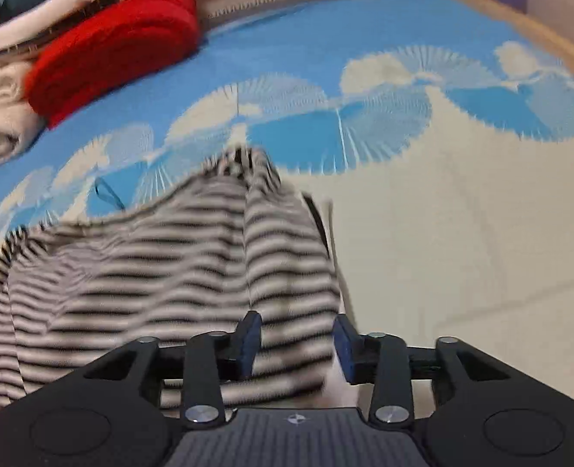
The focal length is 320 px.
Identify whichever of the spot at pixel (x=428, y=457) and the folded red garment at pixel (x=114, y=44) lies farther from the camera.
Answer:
the folded red garment at pixel (x=114, y=44)
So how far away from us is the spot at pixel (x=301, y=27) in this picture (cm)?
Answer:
around 69.8 cm
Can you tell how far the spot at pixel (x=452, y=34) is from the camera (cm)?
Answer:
around 51.4 cm
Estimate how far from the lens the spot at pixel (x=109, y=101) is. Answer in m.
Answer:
around 0.770 m
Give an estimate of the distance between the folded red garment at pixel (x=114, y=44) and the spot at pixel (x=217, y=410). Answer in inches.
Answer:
around 37.5 in
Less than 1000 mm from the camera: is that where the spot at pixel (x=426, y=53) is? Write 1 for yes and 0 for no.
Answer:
1
